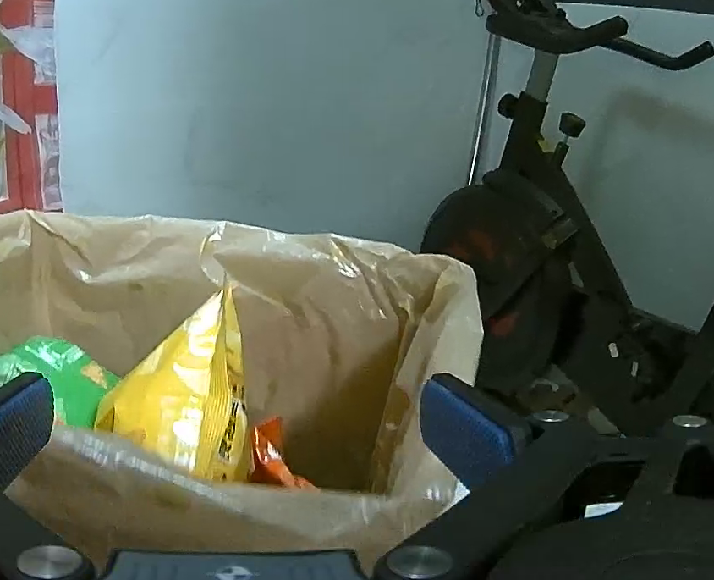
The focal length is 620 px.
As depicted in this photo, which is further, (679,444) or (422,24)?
(422,24)

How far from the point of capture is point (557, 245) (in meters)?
1.211

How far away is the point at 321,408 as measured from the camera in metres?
0.365

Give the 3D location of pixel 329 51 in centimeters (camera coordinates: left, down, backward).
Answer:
(5.1, -53.8, -136.3)

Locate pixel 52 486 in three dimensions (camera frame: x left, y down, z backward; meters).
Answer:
(0.091, 0.064, -0.173)

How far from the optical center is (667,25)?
1.178 metres

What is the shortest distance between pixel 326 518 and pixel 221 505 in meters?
0.028

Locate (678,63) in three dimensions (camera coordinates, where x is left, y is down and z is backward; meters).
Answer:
(-0.686, -0.434, -1.123)

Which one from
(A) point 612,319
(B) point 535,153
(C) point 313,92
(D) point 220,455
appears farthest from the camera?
(C) point 313,92

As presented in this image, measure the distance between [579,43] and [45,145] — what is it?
843mm

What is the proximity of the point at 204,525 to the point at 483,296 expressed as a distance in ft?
4.201

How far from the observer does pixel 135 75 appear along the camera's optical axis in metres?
1.127

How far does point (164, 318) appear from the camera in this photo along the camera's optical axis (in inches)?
14.65

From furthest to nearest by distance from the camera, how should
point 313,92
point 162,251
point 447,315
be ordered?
point 313,92
point 162,251
point 447,315

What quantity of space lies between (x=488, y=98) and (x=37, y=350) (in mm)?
1525

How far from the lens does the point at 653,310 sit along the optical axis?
4.377 ft

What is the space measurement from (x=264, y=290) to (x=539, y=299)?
1.038 m

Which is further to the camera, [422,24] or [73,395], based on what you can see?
[422,24]

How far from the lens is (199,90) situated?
1.217 m

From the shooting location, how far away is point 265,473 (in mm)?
277

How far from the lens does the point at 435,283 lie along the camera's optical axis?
0.331m

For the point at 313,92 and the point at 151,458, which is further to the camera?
the point at 313,92

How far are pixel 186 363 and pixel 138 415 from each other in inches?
1.19
